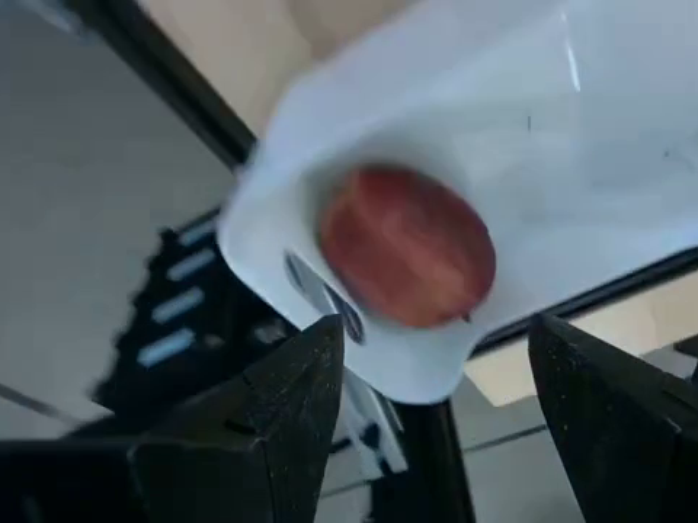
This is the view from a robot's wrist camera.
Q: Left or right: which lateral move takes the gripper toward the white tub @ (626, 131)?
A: right
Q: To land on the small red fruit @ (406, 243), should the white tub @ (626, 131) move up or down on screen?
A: down
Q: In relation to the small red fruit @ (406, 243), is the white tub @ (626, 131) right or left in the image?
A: right
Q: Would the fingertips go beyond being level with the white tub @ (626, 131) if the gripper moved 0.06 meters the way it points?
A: no
